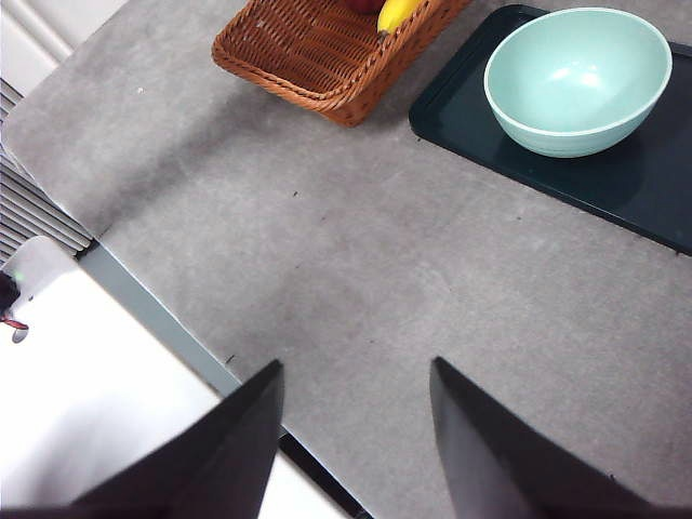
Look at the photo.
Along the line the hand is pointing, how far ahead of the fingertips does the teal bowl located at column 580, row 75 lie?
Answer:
308mm
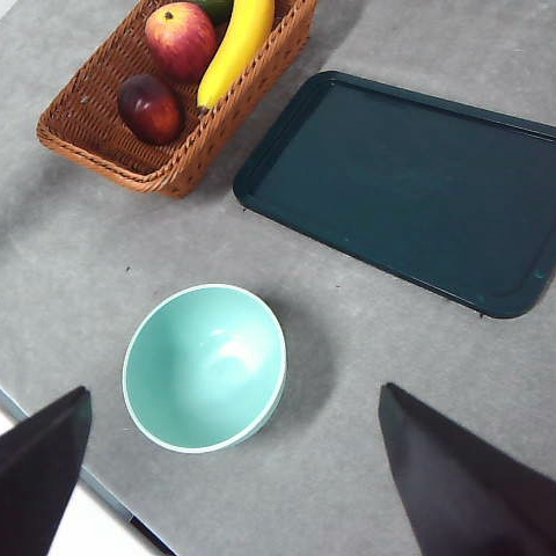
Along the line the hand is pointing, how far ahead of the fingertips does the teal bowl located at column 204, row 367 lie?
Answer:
254mm
